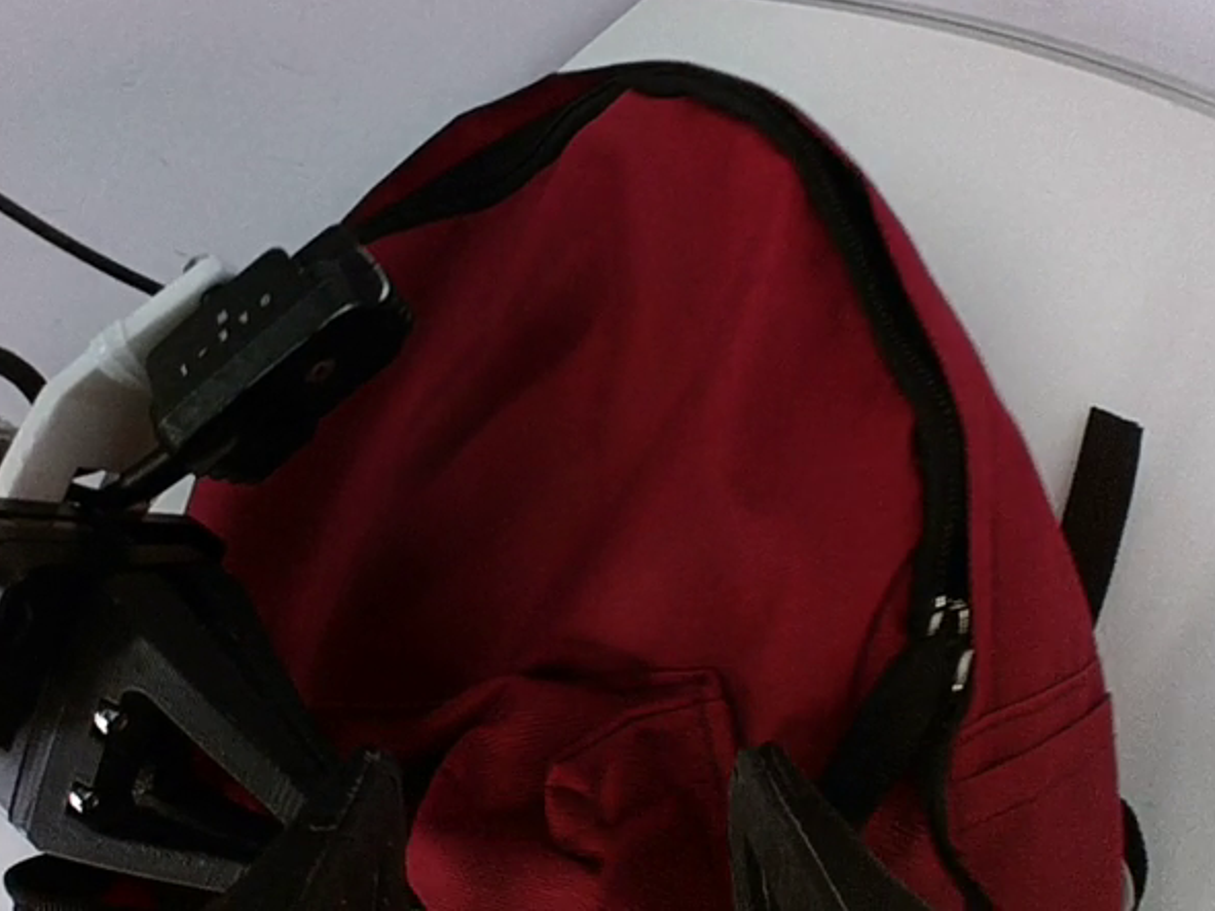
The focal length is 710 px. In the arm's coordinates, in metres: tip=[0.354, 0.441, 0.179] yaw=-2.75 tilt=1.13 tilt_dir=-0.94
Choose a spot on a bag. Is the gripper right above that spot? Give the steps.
Bag: pixel (683, 498)
Going straight down, the gripper lands at: (673, 788)
Error right in the picture ≈ 0.008 m
Error up in the picture ≈ 0.058 m
Picture right, in the arm's axes = (cos(yaw), sin(yaw)) = (cos(-2.75), sin(-2.75)) = (-0.924, -0.382)
Picture up, in the arm's axes = (-sin(yaw), cos(yaw)) = (0.382, -0.924)
Move = error right × picture right + error up × picture up = 0.008 × (-0.924, -0.382) + 0.058 × (0.382, -0.924) = (0.015, -0.057) m
New position = tip + move = (0.354, 0.441) + (0.015, -0.057) = (0.369, 0.384) m
Distance to move = √(0.015² + (-0.057)²) = 0.059 m
Lined up (within 0.02 m)? 0.059 ≥ 0.02, so no
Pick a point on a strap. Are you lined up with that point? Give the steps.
Strap: pixel (1094, 519)
Going straight down, the gripper lands at: (673, 788)
Error right in the picture ≈ 0.130 m
Error up in the picture ≈ 0.082 m
Picture right, in the arm's axes = (cos(yaw), sin(yaw)) = (cos(-2.75), sin(-2.75)) = (-0.924, -0.382)
Picture up, in the arm's axes = (-sin(yaw), cos(yaw)) = (0.382, -0.924)
Move = error right × picture right + error up × picture up = 0.130 × (-0.924, -0.382) + 0.082 × (0.382, -0.924) = (-0.089, -0.125) m
New position = tip + move = (0.354, 0.441) + (-0.089, -0.125) = (0.265, 0.316) m
Distance to move = √((-0.089)² + (-0.125)²) = 0.153 m
Lined up (within 0.02 m)? 0.153 ≥ 0.02, so no
